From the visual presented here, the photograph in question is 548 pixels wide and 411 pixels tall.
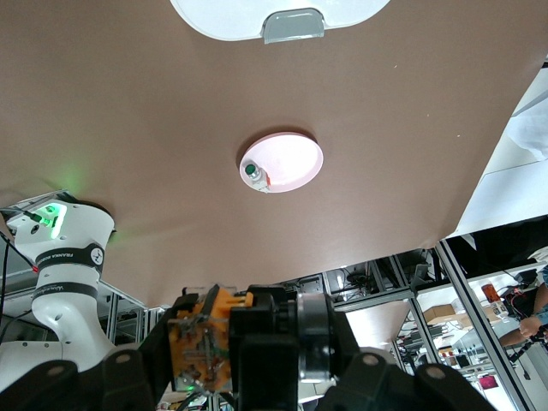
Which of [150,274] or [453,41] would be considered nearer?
[453,41]

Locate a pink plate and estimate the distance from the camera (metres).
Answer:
(291,158), 0.719 metres

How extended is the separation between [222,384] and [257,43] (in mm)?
493

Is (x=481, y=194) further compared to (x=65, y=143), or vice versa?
(x=481, y=194)

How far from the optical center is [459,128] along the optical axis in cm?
74.0

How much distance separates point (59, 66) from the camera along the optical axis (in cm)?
48.0

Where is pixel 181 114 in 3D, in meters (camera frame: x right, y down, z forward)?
(-0.167, -0.167, 0.584)

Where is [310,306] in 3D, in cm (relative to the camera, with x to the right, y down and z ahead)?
(1.4, 4.0, 13.7)

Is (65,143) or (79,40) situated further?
(65,143)

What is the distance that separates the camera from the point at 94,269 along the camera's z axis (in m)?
0.695

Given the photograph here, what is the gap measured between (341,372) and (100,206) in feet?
2.477

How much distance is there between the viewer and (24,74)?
0.482 metres

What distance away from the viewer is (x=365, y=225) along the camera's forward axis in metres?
1.029

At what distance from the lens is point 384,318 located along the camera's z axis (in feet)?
6.806

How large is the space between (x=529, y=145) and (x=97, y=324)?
3.573ft

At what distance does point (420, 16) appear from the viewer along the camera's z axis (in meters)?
0.514

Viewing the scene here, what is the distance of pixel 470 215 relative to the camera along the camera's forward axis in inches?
44.04

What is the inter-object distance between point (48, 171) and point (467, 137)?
0.903m
